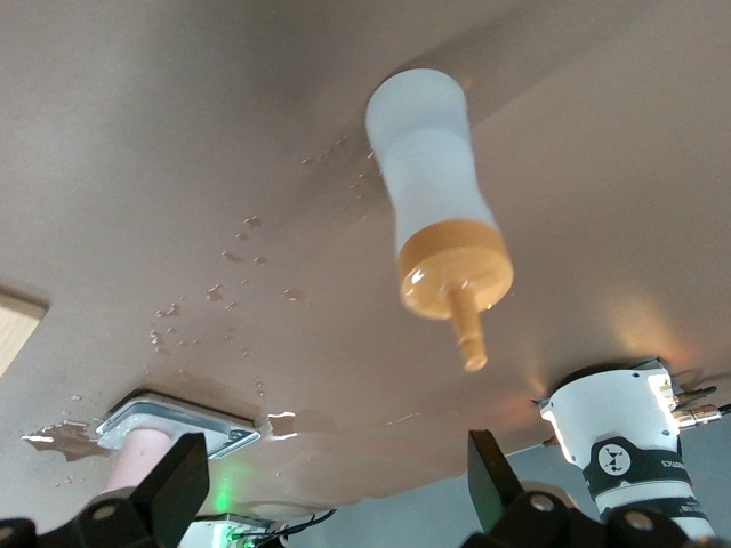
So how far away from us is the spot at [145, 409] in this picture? I'd estimate 23.0 inches.
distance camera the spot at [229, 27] Estimated at 10.3 inches.
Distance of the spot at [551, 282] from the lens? It's 18.2 inches away.
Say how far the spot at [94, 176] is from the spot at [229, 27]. approx 6.5 inches
